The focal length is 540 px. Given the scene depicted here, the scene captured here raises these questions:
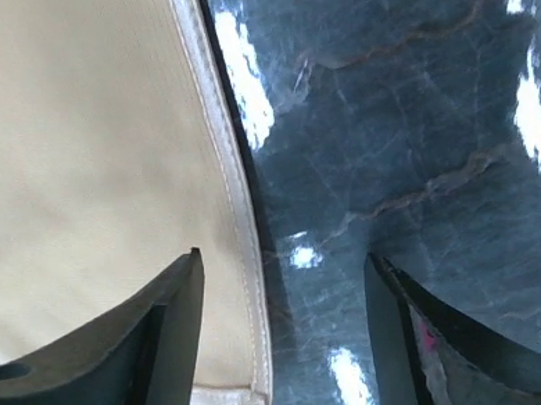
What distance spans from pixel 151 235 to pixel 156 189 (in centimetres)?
1.6

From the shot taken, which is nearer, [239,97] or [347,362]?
[239,97]

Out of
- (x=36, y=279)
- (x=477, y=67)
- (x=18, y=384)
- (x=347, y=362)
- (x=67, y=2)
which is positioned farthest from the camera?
(x=36, y=279)

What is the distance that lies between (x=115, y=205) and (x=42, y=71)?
0.144ft

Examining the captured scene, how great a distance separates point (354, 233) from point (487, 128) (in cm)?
4.5

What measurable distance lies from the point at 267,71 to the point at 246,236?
4.9cm

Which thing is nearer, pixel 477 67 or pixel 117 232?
pixel 477 67

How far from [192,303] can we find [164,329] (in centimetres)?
3.1

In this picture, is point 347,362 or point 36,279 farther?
point 36,279

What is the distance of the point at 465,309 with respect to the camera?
150 mm

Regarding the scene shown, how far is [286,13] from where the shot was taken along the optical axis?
0.129 meters

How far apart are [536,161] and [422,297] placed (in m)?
0.049

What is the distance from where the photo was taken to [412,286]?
0.378 ft

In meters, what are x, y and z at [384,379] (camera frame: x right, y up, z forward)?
(0.025, -0.038, 0.117)

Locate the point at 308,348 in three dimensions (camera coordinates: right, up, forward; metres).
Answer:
(0.012, -0.046, 0.171)

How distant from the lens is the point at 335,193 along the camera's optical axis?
146 millimetres

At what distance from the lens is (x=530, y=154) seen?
12.7 cm

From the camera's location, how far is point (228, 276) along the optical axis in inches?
6.59

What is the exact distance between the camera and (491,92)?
0.405 feet

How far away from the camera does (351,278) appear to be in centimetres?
15.6

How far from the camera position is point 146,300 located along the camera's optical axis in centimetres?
10.8

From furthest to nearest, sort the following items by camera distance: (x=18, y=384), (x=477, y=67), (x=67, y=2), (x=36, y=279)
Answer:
1. (x=36, y=279)
2. (x=67, y=2)
3. (x=477, y=67)
4. (x=18, y=384)

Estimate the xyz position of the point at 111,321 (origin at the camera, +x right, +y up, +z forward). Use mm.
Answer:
(-28, -21, 98)
